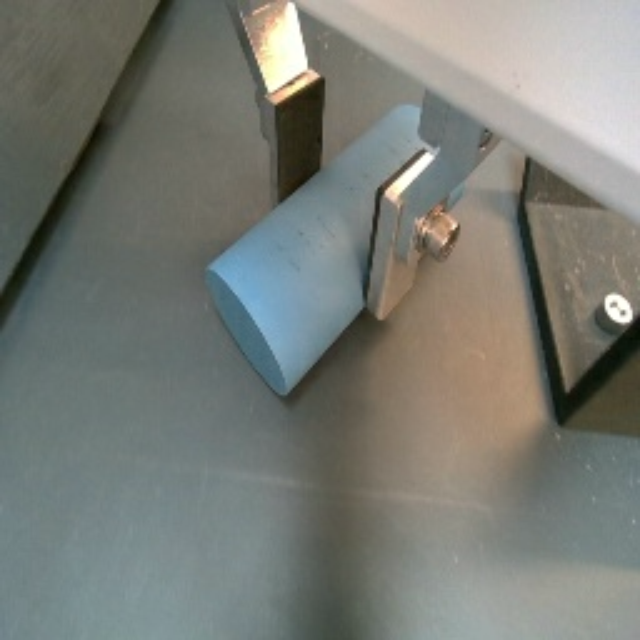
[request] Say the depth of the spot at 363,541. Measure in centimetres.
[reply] around 11.9 cm
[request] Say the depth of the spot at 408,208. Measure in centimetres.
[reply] around 11.5 cm
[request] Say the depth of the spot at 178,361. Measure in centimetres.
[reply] around 14.4 cm
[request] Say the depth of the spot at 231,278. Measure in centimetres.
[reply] around 13.3 cm
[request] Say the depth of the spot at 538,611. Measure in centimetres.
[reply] around 11.1 cm
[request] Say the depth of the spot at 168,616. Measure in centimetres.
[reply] around 11.0 cm
